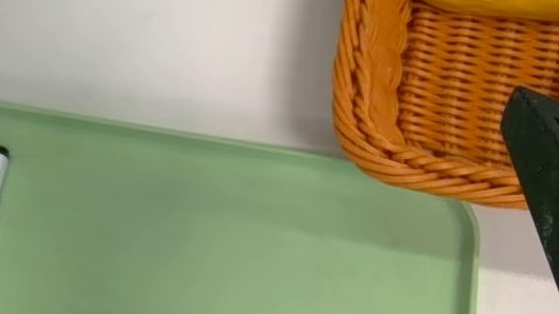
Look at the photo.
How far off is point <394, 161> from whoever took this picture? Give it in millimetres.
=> 304
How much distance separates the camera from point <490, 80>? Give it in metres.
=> 0.398
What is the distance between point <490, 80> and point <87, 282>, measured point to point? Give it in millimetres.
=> 249
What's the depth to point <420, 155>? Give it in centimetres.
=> 30.5
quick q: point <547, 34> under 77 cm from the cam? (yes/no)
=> yes
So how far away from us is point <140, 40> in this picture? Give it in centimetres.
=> 41.9
